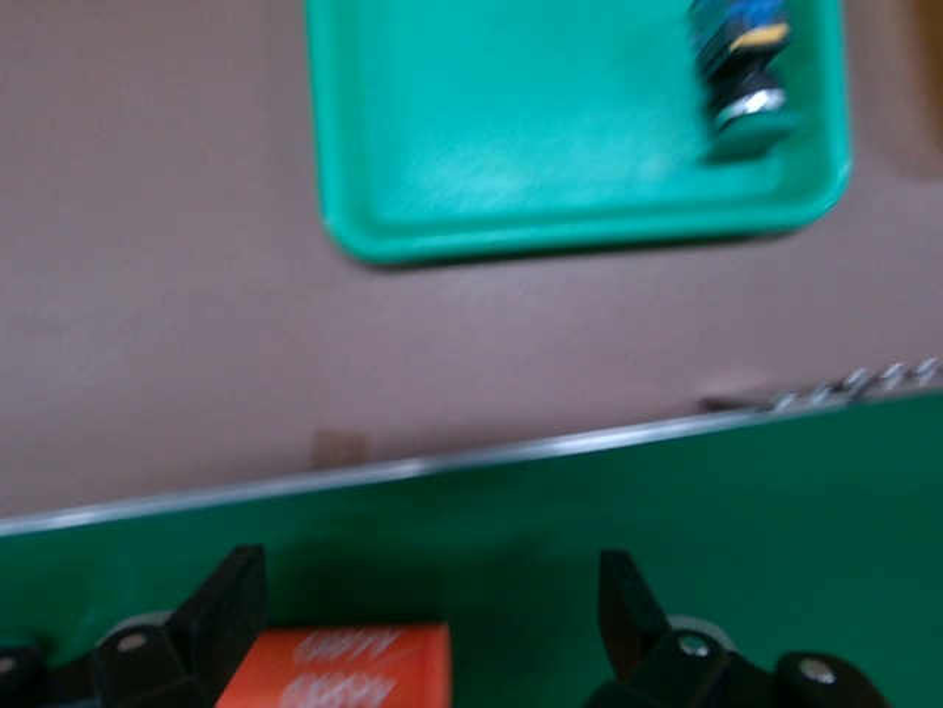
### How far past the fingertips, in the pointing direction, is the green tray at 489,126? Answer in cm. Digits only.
15.1

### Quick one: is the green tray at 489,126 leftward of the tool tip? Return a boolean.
False

